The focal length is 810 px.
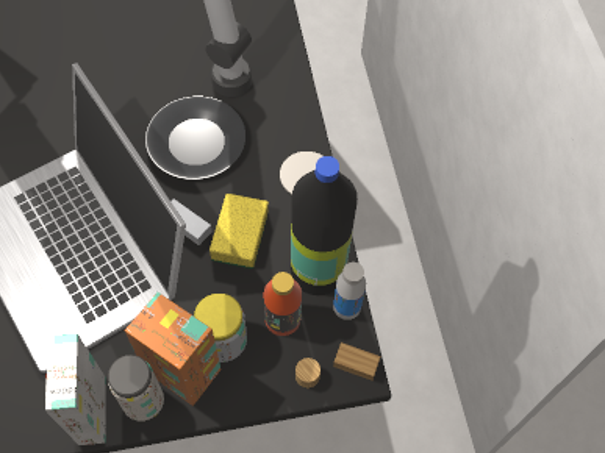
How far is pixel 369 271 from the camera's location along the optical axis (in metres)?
2.034

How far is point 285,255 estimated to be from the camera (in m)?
1.300

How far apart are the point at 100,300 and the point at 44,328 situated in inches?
3.60

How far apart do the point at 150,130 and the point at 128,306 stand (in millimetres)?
322

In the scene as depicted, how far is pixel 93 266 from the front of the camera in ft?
4.165

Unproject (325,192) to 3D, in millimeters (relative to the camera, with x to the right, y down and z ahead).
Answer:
(30, -43, 1034)

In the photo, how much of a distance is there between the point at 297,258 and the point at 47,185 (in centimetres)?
45.5

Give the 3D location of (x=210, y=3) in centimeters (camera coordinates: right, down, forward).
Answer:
(-14.4, -34.8, 126.7)

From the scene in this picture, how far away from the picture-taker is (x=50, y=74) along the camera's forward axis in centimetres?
145.8

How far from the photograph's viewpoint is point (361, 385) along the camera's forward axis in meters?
1.204

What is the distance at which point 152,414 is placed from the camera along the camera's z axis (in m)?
1.158

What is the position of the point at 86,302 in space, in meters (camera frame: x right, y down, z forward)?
(-0.330, 0.116, 1.241)

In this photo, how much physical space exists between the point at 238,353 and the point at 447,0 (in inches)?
30.83

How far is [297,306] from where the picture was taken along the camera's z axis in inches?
45.74

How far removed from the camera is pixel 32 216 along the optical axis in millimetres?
1308

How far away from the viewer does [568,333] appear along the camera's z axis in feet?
4.008
